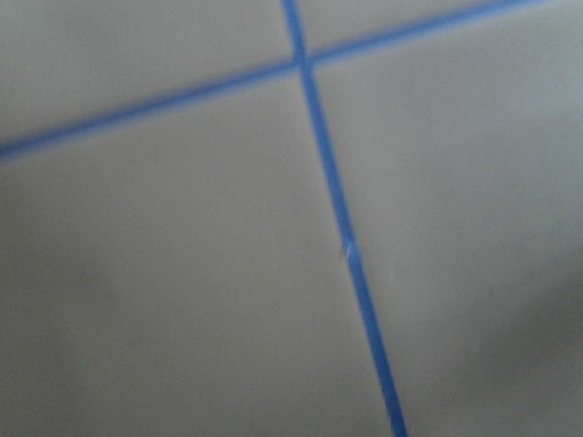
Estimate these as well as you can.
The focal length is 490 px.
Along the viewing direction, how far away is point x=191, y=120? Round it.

36cm

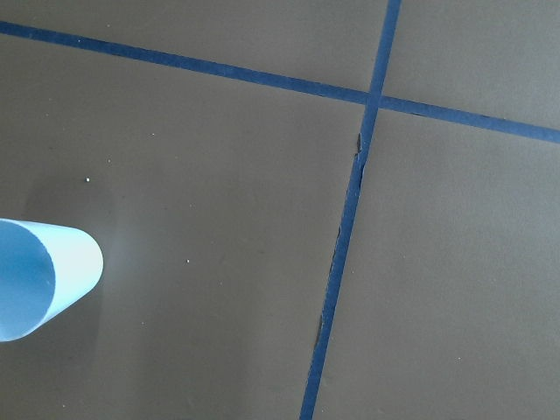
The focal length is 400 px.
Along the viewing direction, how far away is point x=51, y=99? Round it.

33cm

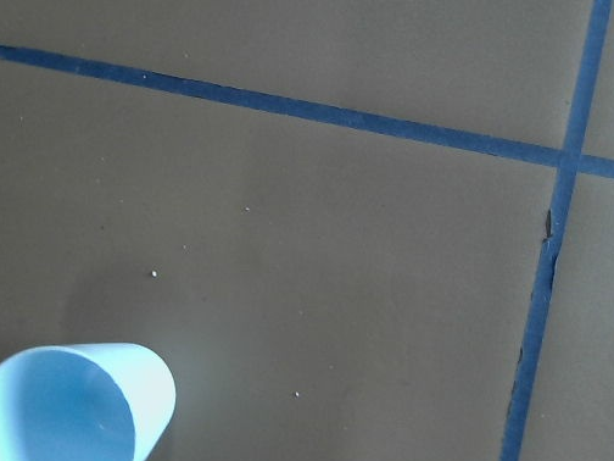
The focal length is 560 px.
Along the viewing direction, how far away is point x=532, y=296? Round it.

31cm

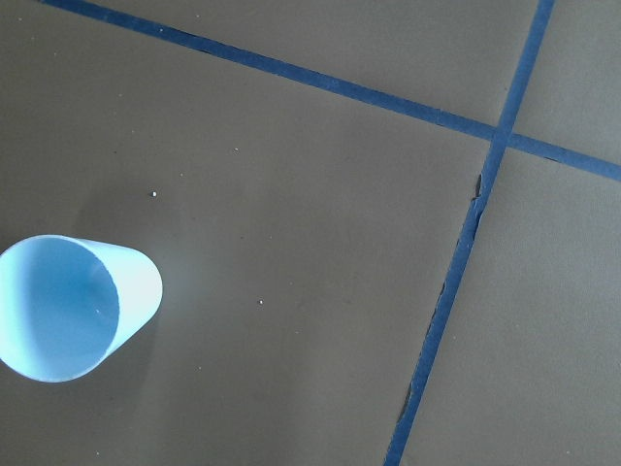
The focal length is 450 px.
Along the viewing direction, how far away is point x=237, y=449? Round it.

31cm

